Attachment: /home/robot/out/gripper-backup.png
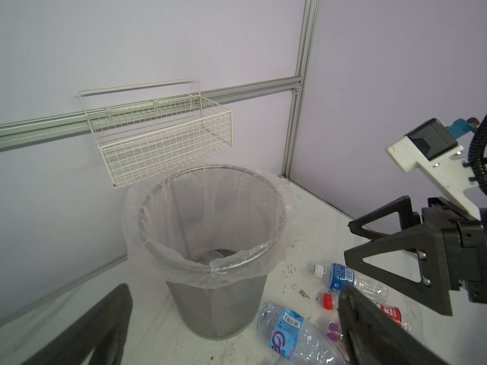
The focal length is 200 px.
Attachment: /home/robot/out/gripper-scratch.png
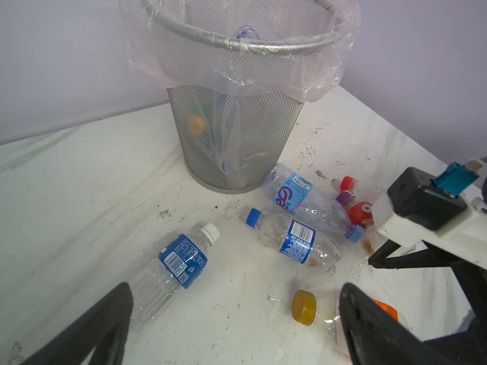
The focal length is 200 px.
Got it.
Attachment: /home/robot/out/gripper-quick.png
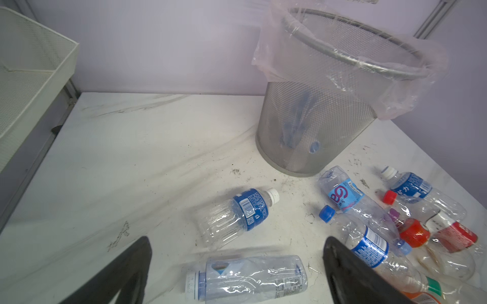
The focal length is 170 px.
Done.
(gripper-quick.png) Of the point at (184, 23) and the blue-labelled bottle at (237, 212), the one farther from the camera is the point at (184, 23).
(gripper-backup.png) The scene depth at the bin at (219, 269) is 0.278 metres.
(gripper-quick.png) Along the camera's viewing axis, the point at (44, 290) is 0.246 metres out.
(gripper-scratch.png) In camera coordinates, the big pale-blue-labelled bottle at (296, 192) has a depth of 0.387 metres.
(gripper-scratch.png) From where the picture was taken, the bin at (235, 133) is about 0.294 metres away.
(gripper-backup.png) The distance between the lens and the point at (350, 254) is 0.215 metres.
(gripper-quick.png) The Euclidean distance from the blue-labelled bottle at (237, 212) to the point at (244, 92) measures 0.476 metres.
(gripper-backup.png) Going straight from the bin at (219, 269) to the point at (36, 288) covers 0.561 metres.
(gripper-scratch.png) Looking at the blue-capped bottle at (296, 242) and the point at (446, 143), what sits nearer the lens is the blue-capped bottle at (296, 242).
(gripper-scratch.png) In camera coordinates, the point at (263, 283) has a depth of 0.343 metres.
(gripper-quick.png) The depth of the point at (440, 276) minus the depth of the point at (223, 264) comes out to 0.072 metres.
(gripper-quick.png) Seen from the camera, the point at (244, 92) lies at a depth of 0.669 metres.
